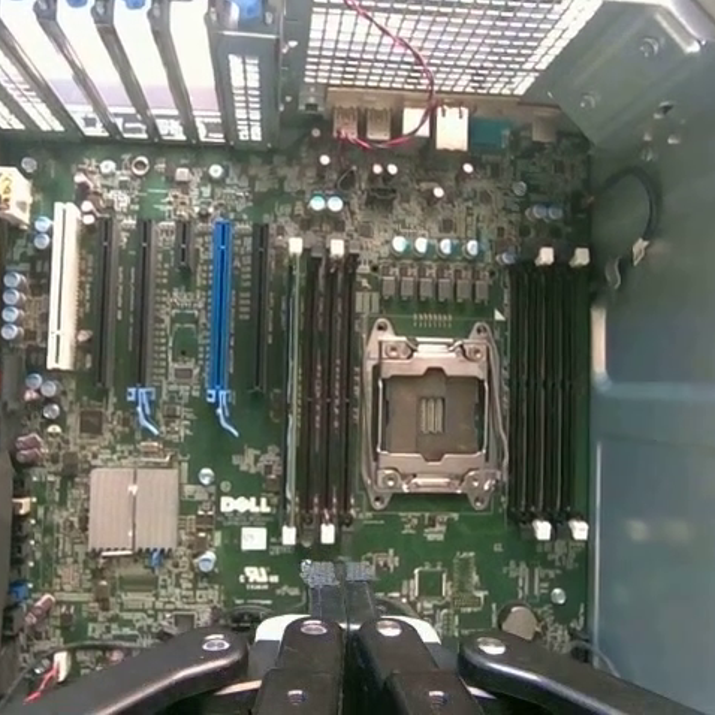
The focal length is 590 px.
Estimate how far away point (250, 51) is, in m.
0.230
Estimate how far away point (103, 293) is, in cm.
31.2
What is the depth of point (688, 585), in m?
0.253
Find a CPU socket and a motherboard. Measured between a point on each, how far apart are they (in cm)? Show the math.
CPU socket: pixel (434, 431), depth ≈ 32.5 cm
Motherboard: pixel (265, 340), depth ≈ 32.0 cm
Offset in the image plane ≈ 10.5 cm
Depth offset = 32.5 − 32.0 = 0.5 cm
Distance = √(offset in the image plane² + depth offset²) = √(10.5² + 0.5²) = 10.5 cm
